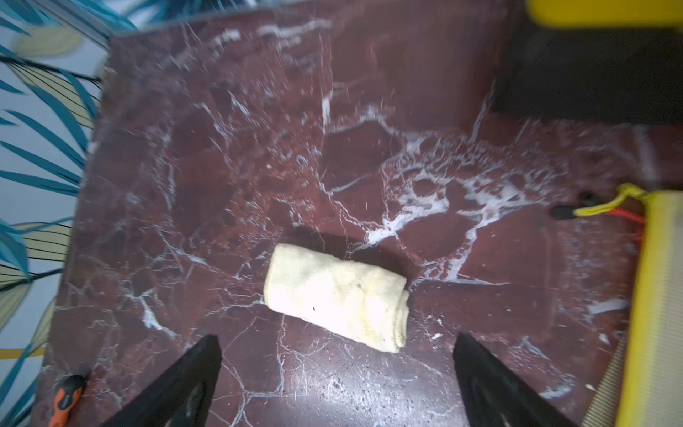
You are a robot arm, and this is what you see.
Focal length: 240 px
Judging from the image, the folded pale yellow cloth at (x=336, y=295) is about fourteen centimetres long.
Along the camera's viewing axis, the folded pale yellow cloth at (x=336, y=295) is twenty-three centimetres out.
In reality, the folded pale yellow cloth at (x=336, y=295) is seven centimetres wide.
From the viewpoint of this photo, the orange-handled screwdriver at (x=64, y=397) is thirty-five centimetres away.
